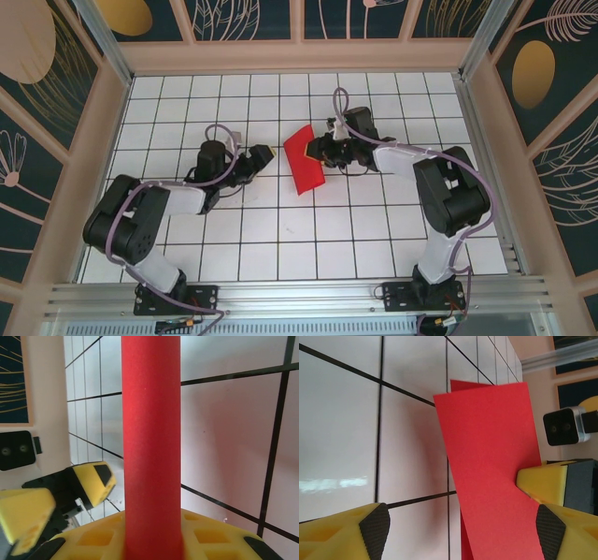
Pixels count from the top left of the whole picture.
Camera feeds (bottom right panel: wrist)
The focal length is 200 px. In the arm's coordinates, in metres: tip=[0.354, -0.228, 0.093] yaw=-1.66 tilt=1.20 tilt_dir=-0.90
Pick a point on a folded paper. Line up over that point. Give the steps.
Folded paper: pixel (488, 464)
Where the gripper would land: (351, 505)
Error right in the image ≈ 0.072 m
Error up in the image ≈ 0.030 m
Image right, in the arm's axes = (cos(yaw), sin(yaw)) = (cos(-1.66), sin(-1.66)) = (-0.089, -0.996)
Image up, in the arm's axes = (-sin(yaw), cos(yaw)) = (0.996, -0.089)
Move = error right * image right + error up * image up = 0.072 * (-0.089, -0.996) + 0.030 * (0.996, -0.089) = (0.023, -0.074) m
Target = tip + move = (0.354, -0.228) + (0.023, -0.074) = (0.377, -0.302) m
Distance to move = sqrt(0.023^2 + (-0.074)^2) = 0.077 m
Already lined up (within 0.02 m)? 0.077 >= 0.02, so no
